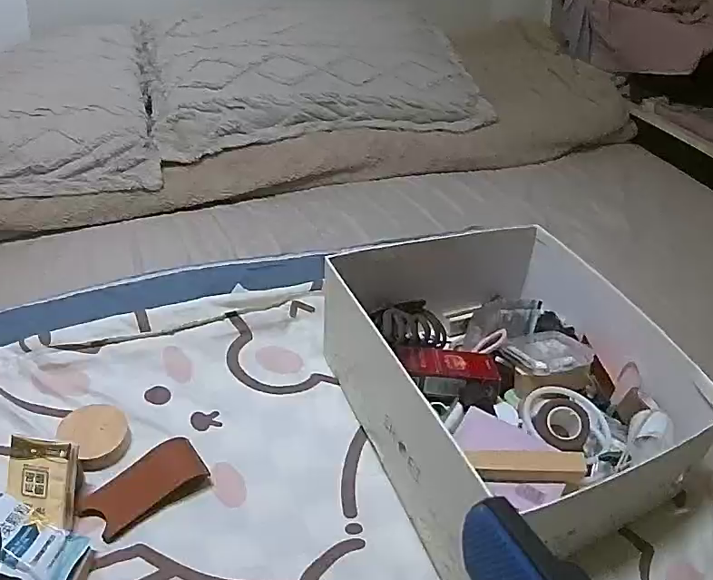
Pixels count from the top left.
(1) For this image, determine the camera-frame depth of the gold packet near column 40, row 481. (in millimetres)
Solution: approx. 340 mm
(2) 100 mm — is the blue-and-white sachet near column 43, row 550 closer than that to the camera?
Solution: nope
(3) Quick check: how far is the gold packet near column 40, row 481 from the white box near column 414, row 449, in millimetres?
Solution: approx. 275 mm
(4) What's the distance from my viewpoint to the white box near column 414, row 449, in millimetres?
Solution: approx. 380 mm
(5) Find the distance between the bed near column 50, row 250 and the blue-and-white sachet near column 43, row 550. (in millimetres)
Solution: approx. 494 mm
